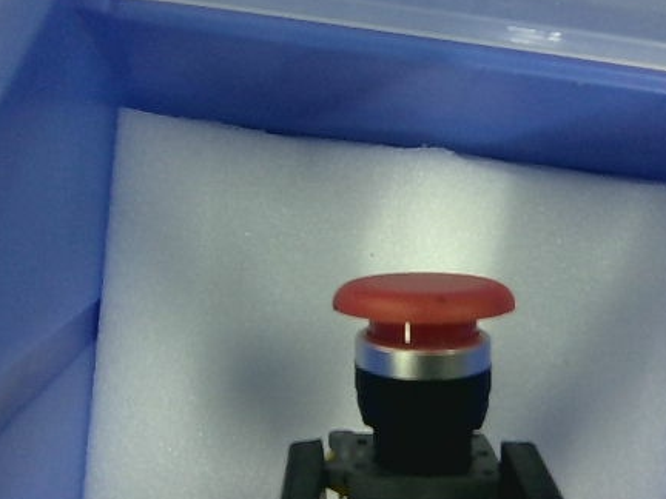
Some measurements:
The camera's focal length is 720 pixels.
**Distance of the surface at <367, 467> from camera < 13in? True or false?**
True.

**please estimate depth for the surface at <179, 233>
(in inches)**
7.5in.

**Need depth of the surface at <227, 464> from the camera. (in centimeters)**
20.5cm.

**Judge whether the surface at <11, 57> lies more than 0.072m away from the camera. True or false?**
True.

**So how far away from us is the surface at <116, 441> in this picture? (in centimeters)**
20.1cm.

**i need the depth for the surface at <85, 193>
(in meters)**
0.171m.

